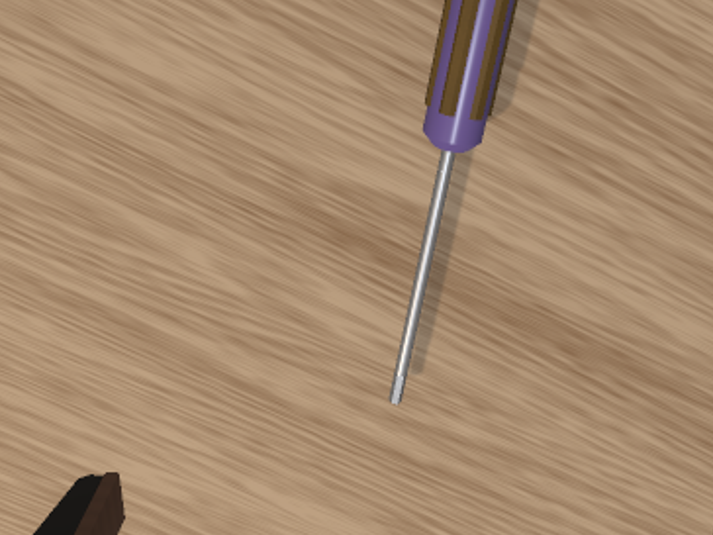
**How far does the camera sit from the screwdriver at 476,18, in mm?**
232 mm, roughly.

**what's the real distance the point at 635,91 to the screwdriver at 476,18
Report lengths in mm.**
It's about 50 mm.

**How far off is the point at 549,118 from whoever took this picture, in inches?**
Looks like 10.1 in.

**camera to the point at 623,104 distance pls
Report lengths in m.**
It's roughly 0.254 m from the lens.

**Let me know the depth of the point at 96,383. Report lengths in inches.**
Maybe 12.0 in.

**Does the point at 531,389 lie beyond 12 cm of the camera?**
yes

